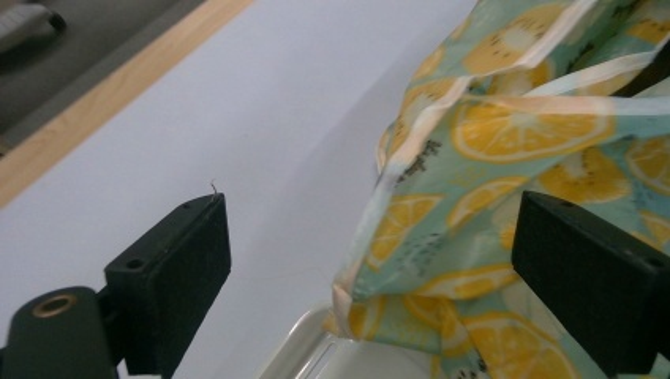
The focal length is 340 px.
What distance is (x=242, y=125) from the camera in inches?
10.70

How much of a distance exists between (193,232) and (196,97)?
249 millimetres

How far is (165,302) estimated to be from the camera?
0.066 meters

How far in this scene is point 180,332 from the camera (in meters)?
0.072

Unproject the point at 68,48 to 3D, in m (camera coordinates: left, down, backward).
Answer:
(1.008, -0.536, -1.286)

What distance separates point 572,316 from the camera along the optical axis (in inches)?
3.06

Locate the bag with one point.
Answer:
(508, 133)

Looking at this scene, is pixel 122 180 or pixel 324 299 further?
pixel 122 180

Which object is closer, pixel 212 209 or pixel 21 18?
pixel 212 209

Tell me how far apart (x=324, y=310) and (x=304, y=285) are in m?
0.039

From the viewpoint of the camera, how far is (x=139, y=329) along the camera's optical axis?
6.3 cm

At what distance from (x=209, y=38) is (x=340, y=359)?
0.302 meters

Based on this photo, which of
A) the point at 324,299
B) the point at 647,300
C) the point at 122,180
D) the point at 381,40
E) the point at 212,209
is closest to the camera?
the point at 647,300

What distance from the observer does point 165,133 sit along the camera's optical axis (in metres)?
0.279

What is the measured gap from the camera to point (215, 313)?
20.8cm

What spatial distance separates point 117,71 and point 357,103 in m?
0.266

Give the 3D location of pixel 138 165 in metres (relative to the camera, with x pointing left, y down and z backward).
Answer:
(0.155, -0.019, -0.268)

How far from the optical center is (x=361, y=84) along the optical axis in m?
0.275
